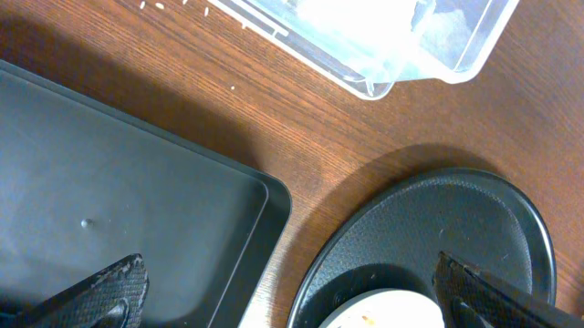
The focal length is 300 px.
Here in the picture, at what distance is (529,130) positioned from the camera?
0.361 m

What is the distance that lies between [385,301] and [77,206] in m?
0.296

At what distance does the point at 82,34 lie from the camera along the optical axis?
213mm

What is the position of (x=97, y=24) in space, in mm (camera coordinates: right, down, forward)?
(-143, -103, 215)

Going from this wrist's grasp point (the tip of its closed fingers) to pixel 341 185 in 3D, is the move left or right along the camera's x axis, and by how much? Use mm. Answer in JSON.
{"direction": "right", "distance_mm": 49}

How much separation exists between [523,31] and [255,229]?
0.375 metres

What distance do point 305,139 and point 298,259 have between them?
0.378 feet

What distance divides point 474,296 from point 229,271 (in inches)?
8.91

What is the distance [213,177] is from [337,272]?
6.13 inches

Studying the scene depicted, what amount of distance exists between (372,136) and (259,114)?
4.54 inches

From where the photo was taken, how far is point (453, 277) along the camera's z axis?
3.34 inches

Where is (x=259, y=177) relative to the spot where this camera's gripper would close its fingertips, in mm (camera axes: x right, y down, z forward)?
(-28, -23, 165)

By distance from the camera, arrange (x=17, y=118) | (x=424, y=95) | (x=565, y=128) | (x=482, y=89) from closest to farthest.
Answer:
(x=17, y=118) < (x=424, y=95) < (x=482, y=89) < (x=565, y=128)

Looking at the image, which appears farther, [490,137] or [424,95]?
[490,137]

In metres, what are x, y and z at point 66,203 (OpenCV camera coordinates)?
(-0.170, 0.029, 0.220)

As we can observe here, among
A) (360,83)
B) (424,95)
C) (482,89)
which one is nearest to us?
(360,83)

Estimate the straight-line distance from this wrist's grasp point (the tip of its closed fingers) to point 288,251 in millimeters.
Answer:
193

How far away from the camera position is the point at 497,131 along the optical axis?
0.345 metres

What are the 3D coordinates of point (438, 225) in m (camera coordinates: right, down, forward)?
(0.163, 0.068, 0.330)

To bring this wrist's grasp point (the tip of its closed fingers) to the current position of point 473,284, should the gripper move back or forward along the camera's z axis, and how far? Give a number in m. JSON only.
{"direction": "back", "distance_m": 0.020}

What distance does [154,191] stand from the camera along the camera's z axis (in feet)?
0.781

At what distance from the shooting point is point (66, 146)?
21.6 centimetres

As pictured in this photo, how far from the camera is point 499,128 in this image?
345mm

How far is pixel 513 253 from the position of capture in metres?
0.371

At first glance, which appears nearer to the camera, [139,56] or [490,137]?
[139,56]

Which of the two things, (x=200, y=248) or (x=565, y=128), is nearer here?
(x=200, y=248)

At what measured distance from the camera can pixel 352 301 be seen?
0.990 ft
